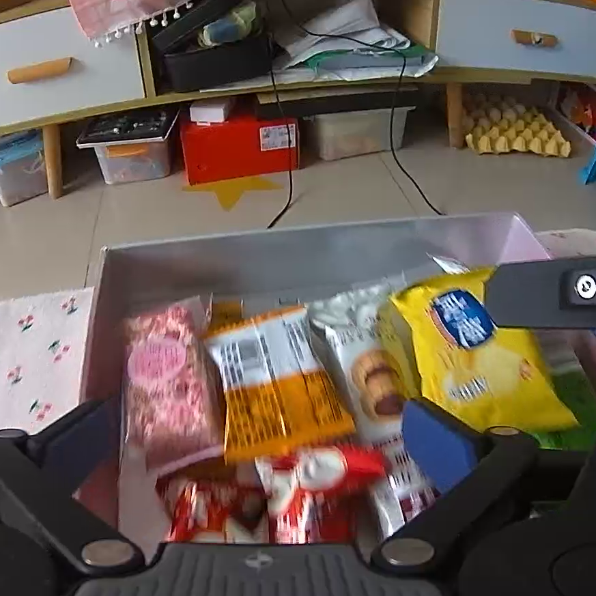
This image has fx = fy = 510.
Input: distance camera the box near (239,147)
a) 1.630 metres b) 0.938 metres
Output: b
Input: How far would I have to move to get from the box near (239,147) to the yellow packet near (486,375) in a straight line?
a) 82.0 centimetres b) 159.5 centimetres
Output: a
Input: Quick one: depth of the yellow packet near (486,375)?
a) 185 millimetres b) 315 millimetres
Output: a
